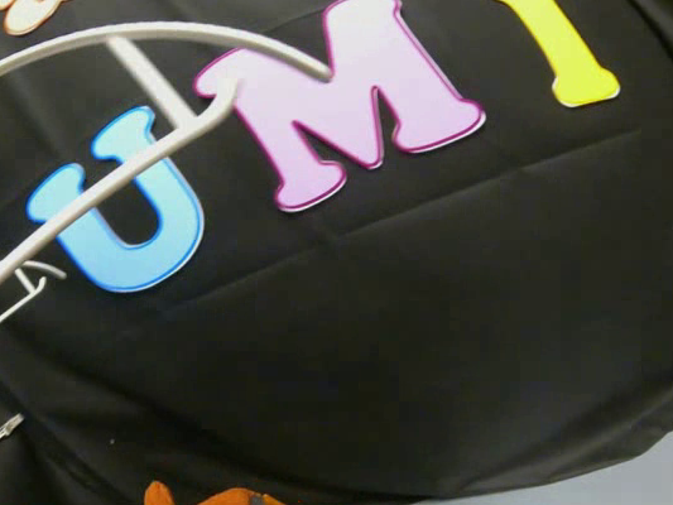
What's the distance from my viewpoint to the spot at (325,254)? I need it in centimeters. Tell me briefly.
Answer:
The spot at (325,254) lies at roughly 63.4 cm from the camera.
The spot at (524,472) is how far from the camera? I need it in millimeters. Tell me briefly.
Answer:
The camera is separated from the spot at (524,472) by 860 mm.
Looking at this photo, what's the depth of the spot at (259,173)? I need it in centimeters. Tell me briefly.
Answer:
The camera is separated from the spot at (259,173) by 59.4 cm.
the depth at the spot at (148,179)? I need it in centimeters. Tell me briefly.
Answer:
The spot at (148,179) has a depth from the camera of 58.7 cm.
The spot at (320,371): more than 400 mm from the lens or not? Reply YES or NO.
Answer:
YES.
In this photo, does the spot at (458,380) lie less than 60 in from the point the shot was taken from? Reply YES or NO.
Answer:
YES.
